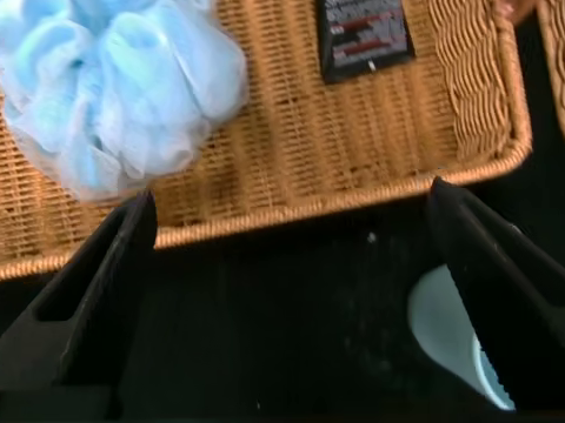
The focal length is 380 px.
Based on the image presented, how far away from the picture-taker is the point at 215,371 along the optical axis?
270 mm

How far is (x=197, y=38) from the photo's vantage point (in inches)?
7.04

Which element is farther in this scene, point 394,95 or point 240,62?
point 394,95

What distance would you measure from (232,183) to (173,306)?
97 millimetres

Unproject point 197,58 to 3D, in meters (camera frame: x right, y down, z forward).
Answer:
(-0.041, -0.073, 0.179)

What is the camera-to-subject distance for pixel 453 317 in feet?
0.72

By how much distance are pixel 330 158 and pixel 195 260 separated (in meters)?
0.12

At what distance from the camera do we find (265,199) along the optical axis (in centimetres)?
27.5

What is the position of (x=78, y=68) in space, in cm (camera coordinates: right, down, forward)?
(-9.7, -6.8, 17.3)

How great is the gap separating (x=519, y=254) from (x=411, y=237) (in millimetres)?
209

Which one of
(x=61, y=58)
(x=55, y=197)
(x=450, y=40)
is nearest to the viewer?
(x=61, y=58)

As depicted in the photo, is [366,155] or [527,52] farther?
[527,52]

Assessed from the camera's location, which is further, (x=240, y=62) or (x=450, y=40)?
(x=450, y=40)

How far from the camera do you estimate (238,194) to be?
27.1 cm

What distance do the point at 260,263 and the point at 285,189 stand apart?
5.7 cm

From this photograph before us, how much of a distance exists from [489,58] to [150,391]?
319mm

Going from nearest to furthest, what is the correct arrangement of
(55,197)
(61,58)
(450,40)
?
(61,58) < (55,197) < (450,40)

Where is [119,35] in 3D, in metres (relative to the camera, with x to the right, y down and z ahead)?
(-0.074, -0.080, 0.168)

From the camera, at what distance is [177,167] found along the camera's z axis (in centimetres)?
20.2

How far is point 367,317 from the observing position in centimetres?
28.7

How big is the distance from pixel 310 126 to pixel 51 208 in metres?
0.19

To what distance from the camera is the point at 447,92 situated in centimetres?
29.2

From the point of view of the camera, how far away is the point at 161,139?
18.7 centimetres
